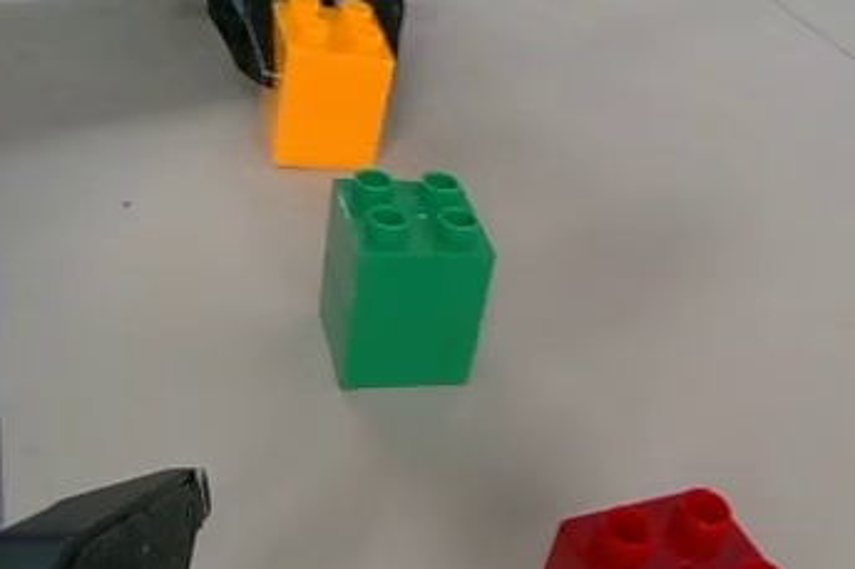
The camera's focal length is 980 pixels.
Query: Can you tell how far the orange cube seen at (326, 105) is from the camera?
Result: Maybe 11.3 inches.
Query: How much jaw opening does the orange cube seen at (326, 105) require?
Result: Approximately 1.2 inches.
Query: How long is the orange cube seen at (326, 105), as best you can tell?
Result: That's around 1.9 inches.
